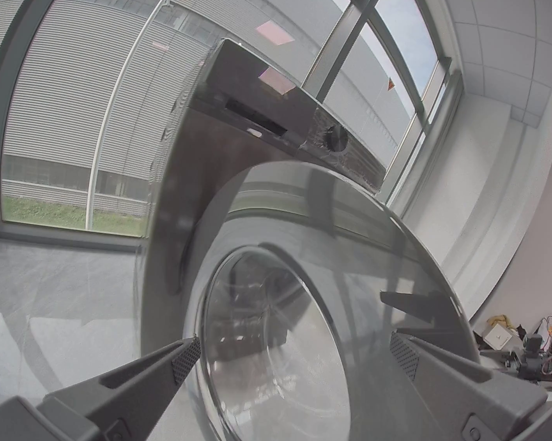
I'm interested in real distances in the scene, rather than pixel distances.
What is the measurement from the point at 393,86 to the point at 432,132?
0.870 m

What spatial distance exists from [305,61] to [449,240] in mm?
2466

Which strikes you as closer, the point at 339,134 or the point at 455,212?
the point at 339,134

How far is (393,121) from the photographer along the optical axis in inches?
65.32

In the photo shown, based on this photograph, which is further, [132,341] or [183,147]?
[132,341]

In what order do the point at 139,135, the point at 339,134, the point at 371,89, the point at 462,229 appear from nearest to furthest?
1. the point at 339,134
2. the point at 139,135
3. the point at 371,89
4. the point at 462,229

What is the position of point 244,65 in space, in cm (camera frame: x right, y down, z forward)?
(-5.1, -23.4, 26.4)

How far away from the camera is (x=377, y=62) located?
1211 millimetres

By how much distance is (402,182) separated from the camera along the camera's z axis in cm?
207.8

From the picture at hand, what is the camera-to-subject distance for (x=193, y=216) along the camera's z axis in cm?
34.2

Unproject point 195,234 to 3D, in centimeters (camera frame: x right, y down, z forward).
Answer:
(-13.5, 2.1, 32.8)

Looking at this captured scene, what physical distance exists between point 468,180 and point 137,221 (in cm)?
315.6

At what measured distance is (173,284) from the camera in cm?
37.1

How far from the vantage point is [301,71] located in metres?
1.048

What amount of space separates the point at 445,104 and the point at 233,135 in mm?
2704

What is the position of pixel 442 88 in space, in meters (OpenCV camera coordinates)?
(1.883, -1.594, 1.656)

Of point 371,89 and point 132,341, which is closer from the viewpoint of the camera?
point 132,341

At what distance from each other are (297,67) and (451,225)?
2.400 metres

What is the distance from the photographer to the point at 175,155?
11.12 inches

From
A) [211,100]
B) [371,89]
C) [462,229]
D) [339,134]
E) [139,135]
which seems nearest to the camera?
[211,100]

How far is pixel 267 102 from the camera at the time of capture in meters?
0.305

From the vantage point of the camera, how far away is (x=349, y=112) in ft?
4.232

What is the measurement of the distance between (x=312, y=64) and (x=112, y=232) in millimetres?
1477
